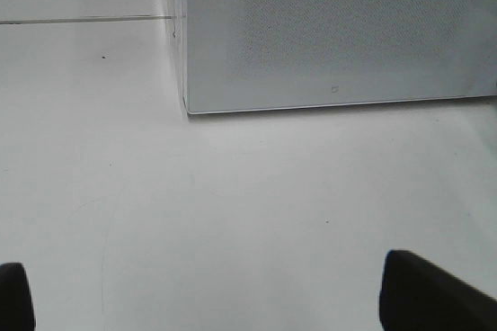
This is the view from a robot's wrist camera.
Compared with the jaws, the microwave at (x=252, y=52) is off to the right.
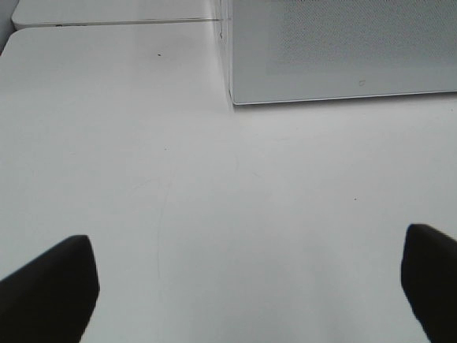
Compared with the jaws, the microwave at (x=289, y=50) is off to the right.
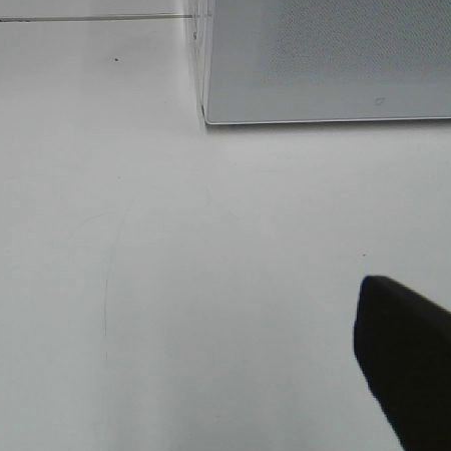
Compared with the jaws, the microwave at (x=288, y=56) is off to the right.
